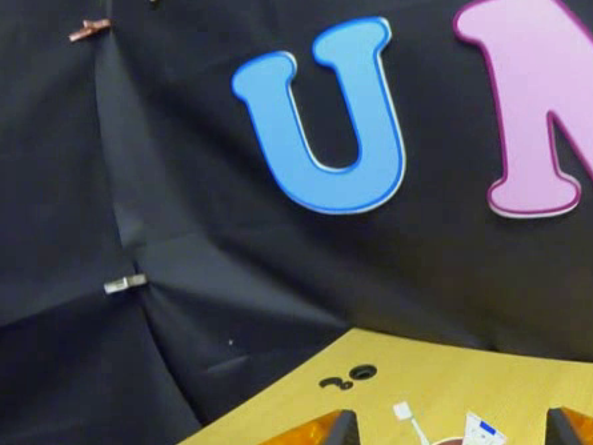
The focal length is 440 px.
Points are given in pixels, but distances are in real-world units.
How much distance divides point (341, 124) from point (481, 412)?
1.810 ft

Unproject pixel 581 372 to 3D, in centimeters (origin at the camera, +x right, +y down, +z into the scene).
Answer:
(43.4, 28.3, 52.8)

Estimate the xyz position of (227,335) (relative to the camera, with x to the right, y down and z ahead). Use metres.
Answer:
(-0.183, 0.303, 1.009)

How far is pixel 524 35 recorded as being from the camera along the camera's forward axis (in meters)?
0.411

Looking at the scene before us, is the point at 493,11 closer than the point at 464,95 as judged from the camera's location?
Yes

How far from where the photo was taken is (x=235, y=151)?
2.660 ft

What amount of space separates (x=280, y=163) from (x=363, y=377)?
0.490 meters

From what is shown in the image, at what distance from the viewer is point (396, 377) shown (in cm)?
74.5

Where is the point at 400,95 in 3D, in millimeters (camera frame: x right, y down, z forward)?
(138, -204, 564)

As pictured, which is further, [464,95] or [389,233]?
[389,233]

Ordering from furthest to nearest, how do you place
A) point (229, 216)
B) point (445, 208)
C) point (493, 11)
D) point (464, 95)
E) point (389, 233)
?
point (229, 216)
point (389, 233)
point (445, 208)
point (464, 95)
point (493, 11)

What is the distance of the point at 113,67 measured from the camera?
93.8 cm

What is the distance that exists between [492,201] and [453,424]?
1.272 ft

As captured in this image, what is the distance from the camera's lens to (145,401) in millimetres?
1000

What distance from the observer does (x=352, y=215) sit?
71.6 cm

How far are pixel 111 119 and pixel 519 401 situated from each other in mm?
1081

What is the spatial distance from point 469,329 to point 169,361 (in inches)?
30.61

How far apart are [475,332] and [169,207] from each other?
728mm

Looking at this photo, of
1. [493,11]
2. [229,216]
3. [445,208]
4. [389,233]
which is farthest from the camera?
[229,216]

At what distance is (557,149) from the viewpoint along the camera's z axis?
0.441 meters

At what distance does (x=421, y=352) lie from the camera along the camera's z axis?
796 mm

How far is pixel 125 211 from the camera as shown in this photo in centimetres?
101.2

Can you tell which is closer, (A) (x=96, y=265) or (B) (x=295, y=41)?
(B) (x=295, y=41)
